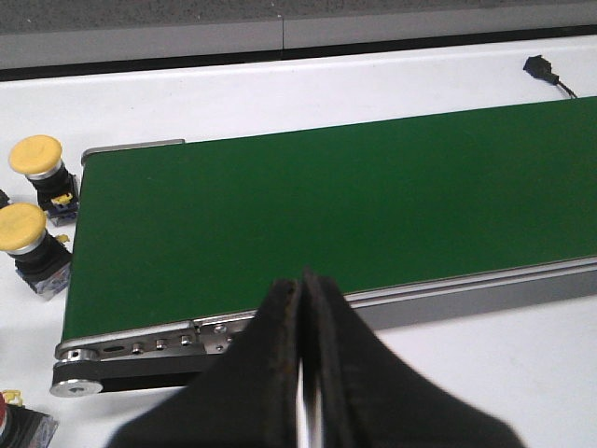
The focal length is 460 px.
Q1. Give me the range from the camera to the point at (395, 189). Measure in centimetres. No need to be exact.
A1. 34 cm

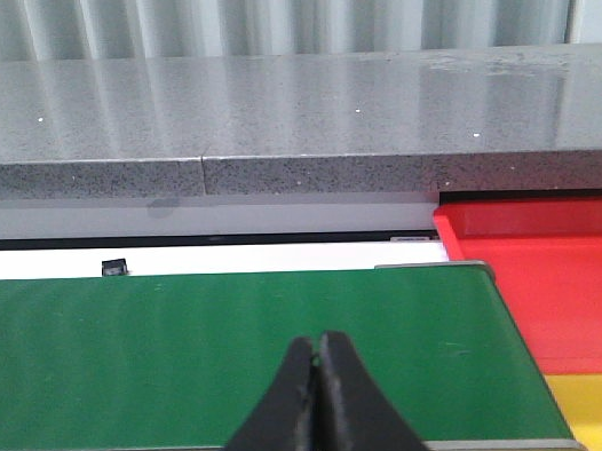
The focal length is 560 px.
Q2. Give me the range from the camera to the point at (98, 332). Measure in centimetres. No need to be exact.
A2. 33 cm

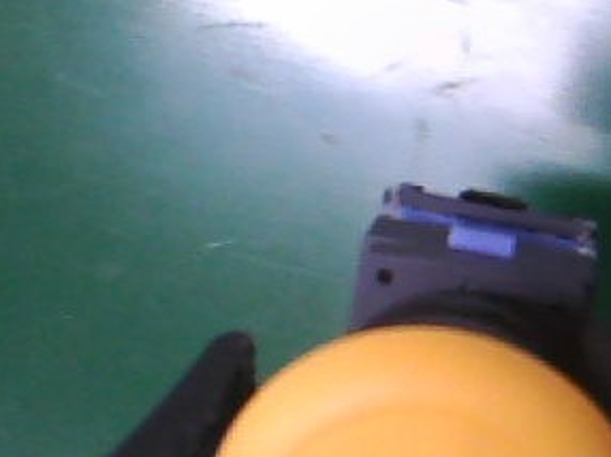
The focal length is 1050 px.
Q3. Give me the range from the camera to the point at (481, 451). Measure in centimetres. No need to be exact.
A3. 8 cm

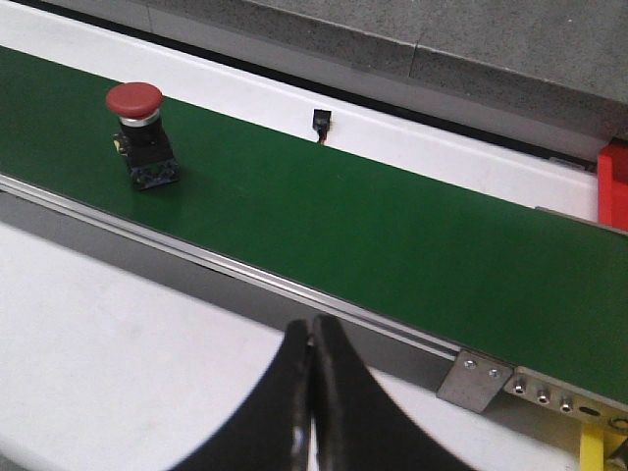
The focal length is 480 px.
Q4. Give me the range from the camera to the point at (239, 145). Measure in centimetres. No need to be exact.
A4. 42 cm

